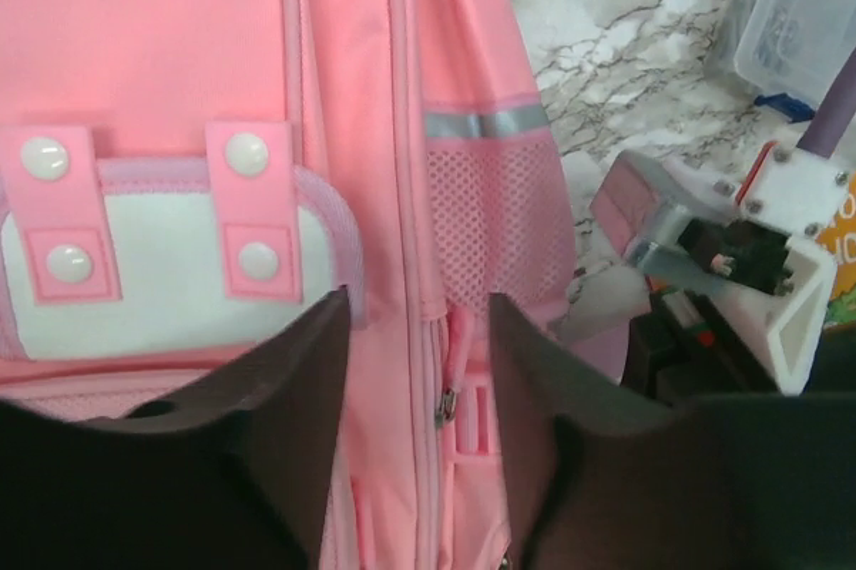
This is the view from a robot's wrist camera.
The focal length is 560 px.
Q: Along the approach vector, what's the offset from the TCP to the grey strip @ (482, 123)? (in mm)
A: 58 mm
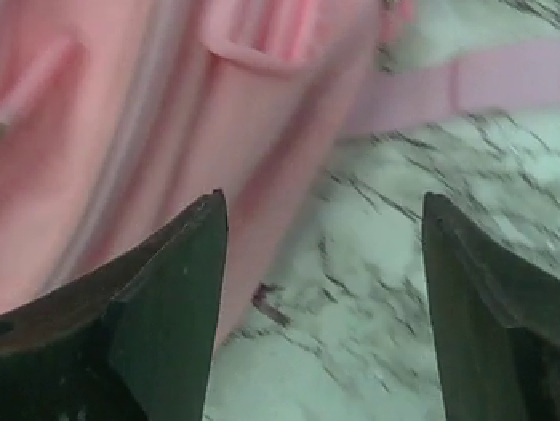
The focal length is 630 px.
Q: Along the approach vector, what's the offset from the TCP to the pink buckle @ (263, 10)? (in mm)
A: 60 mm
